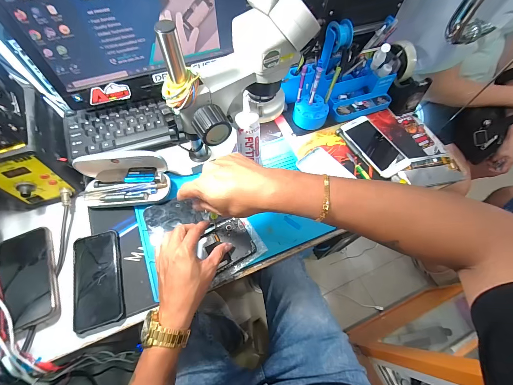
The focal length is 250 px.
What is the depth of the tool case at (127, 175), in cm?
45.8
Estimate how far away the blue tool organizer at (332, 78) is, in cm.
54.7
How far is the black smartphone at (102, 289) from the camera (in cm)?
40.9
